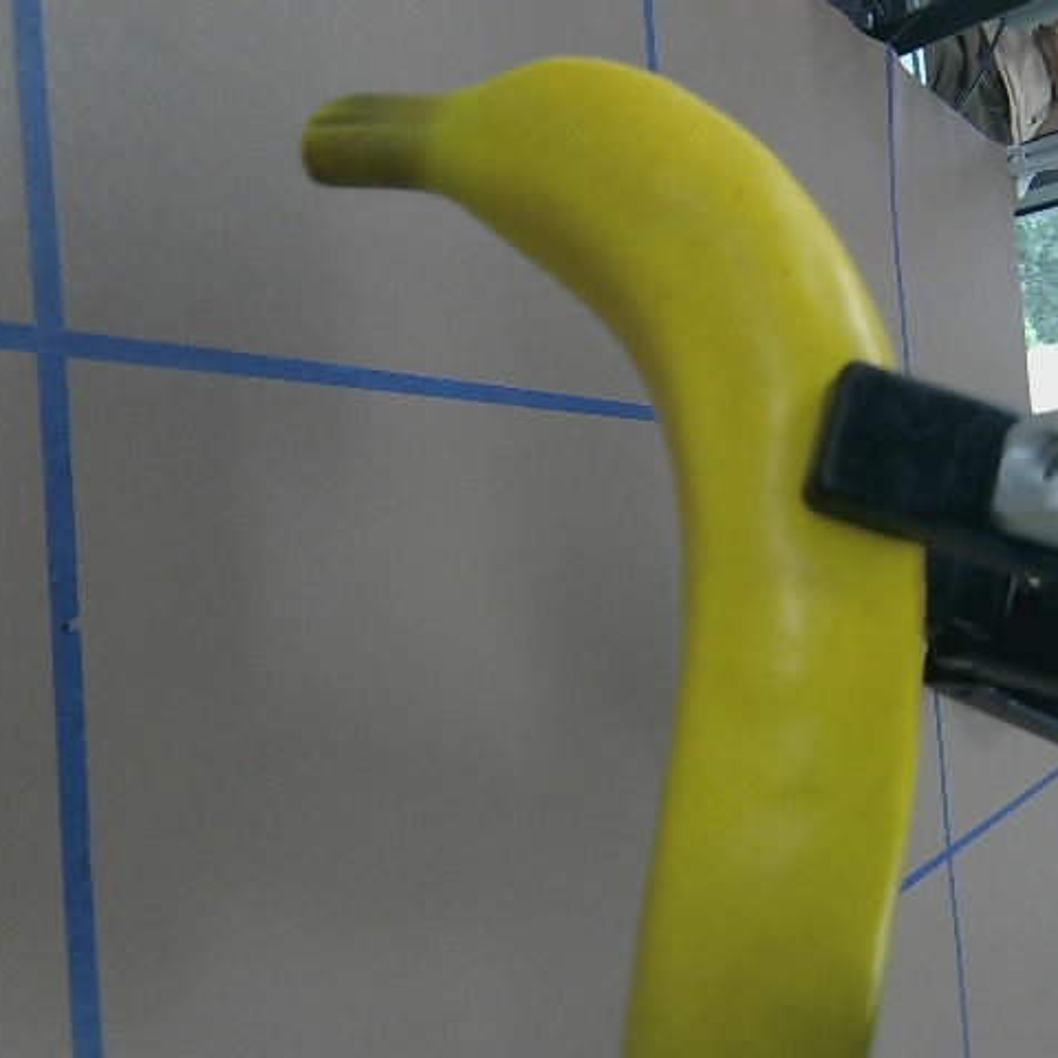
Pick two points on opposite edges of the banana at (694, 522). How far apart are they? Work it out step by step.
Physical size ≈ 20.6 cm
Endpoints: (529, 64), (873, 1018)
Size in pixels = √((873 − 529)² + (1018 − 64)²) = 1014 px
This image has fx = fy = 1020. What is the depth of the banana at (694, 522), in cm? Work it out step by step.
Depth = focal length × physical size / size in pixels = 1020 × 20.6 / 1014 = 20.7 cm
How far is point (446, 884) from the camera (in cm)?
49.8
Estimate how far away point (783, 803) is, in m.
0.185
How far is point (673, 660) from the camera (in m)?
0.664
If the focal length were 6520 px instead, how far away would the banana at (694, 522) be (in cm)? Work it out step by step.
Depth = focal length × physical size / size in pixels = 6520 × 20.6 / 1014 = 132.5 cm
